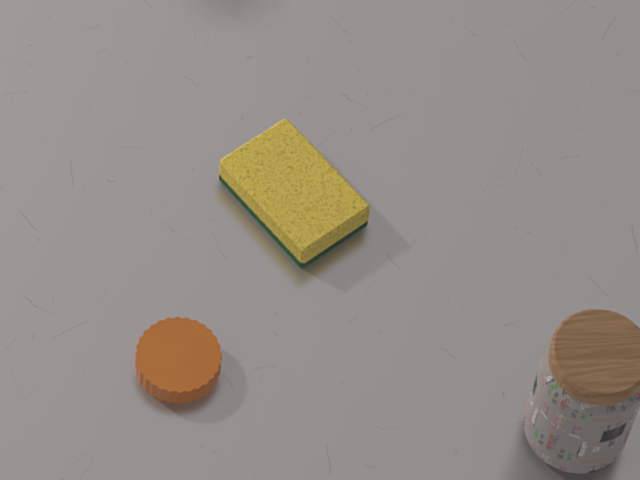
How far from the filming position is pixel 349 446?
1665 mm

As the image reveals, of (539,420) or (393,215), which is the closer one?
(539,420)

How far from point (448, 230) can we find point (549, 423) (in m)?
0.191

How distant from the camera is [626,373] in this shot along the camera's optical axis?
1.585 metres

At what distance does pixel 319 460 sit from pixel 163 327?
13.7 centimetres

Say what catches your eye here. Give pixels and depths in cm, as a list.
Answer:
- sponge (294, 193): 173.6 cm

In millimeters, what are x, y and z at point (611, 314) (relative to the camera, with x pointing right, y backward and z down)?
(185, -1606, 47)

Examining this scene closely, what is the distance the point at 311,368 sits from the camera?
1694mm

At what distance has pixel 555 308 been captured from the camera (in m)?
1.732

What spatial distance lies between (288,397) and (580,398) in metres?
0.208

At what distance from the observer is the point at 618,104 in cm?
182.6

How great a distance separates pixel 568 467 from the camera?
5.429ft

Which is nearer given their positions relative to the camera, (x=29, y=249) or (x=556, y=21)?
(x=29, y=249)

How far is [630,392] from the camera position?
62.28 inches

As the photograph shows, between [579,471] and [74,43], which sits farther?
[74,43]

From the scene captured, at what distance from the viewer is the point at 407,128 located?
70.91 inches

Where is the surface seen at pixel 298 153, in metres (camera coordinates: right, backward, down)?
(-0.015, -1.753, -0.060)

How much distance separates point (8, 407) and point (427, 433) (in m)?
0.276
